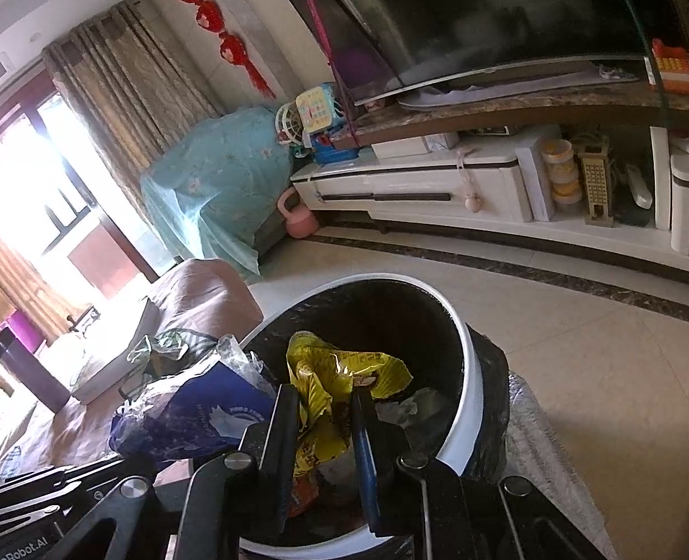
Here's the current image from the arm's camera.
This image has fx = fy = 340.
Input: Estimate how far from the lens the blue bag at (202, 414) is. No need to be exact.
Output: 14 cm.
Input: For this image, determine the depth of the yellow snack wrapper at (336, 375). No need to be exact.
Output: 13 cm.
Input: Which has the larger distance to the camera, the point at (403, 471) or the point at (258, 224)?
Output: The point at (258, 224).
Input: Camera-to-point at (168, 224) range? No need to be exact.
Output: 194 cm.
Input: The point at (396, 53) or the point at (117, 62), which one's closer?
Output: The point at (396, 53).
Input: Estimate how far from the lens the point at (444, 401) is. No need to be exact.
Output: 27 cm.
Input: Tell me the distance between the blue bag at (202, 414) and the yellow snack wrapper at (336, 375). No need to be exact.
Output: 7 cm.
